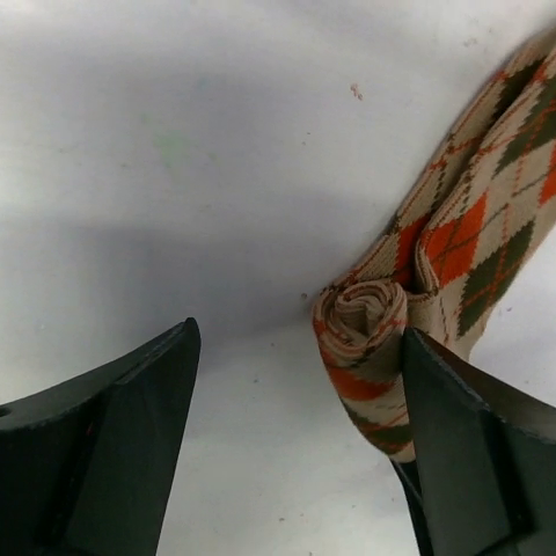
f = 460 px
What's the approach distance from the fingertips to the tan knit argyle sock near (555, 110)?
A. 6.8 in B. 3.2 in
B.
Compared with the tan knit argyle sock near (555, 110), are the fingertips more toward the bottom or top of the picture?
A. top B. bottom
B.
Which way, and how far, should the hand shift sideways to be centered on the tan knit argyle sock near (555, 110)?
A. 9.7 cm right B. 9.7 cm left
A.
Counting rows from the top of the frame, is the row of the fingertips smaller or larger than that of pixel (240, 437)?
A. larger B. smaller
B.
